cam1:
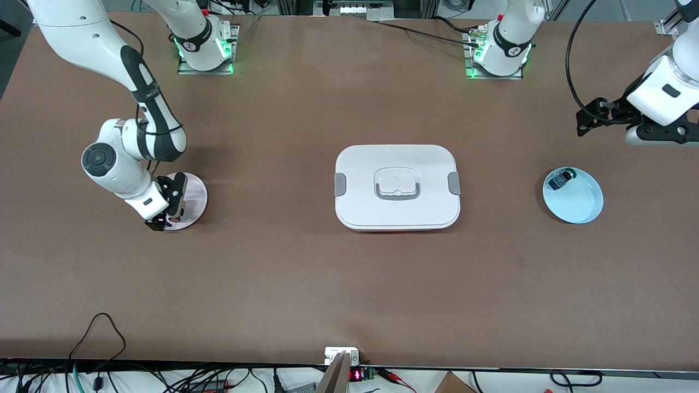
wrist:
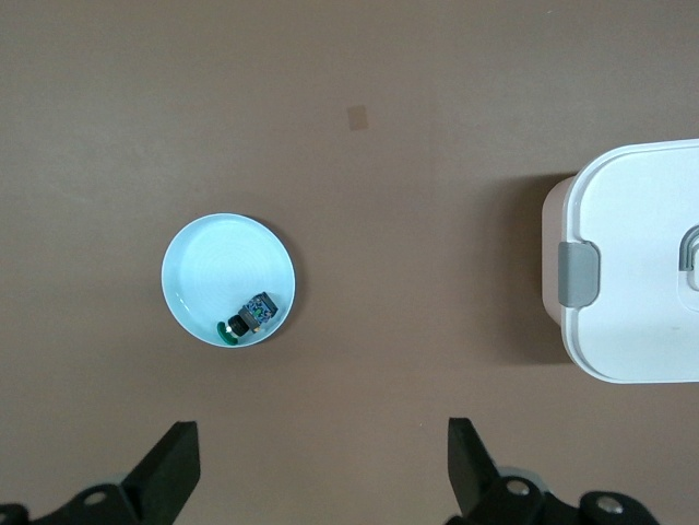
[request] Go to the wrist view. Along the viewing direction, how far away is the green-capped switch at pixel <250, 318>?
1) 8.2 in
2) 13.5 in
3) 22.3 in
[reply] 3) 22.3 in
